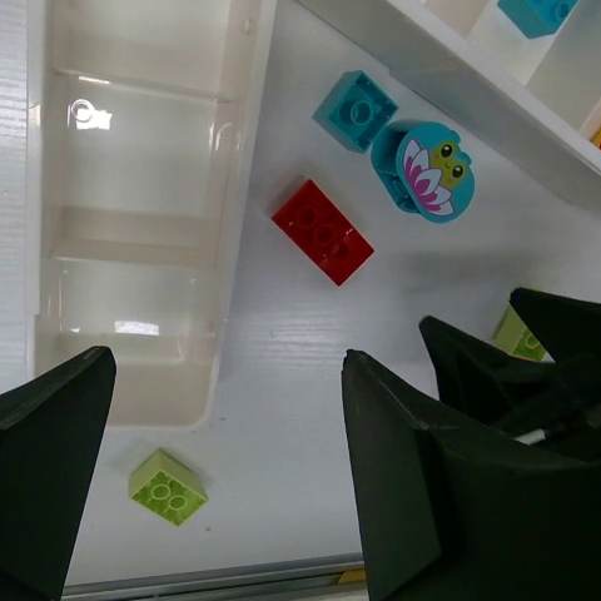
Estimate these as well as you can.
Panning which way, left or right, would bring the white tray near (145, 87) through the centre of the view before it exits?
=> Left
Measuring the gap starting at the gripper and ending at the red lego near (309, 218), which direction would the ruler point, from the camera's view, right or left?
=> Right
